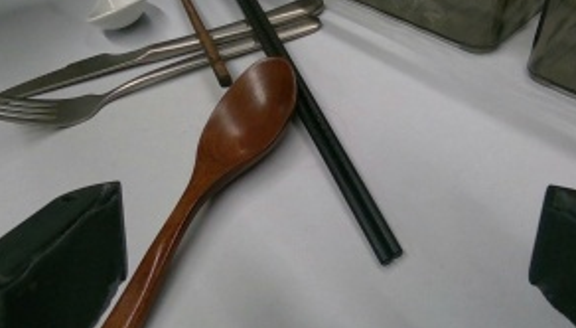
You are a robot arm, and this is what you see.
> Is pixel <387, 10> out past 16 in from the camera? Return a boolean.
false
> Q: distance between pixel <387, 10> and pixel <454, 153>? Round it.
4 in
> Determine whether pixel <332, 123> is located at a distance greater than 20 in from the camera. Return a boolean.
false
